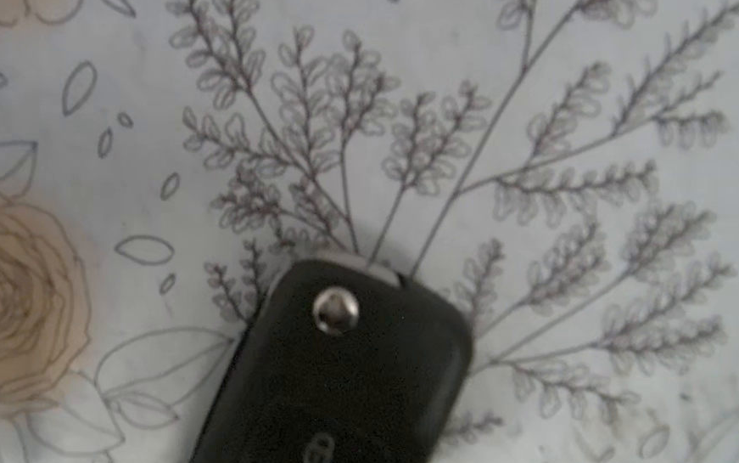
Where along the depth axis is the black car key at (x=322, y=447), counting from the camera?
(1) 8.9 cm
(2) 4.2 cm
1
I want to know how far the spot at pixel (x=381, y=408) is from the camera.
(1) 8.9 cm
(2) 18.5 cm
1
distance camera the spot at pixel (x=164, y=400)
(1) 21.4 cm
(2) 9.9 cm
2
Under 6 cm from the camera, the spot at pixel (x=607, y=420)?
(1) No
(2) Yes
1
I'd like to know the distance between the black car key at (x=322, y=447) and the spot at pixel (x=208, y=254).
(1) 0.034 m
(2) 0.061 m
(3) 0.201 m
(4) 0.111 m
1
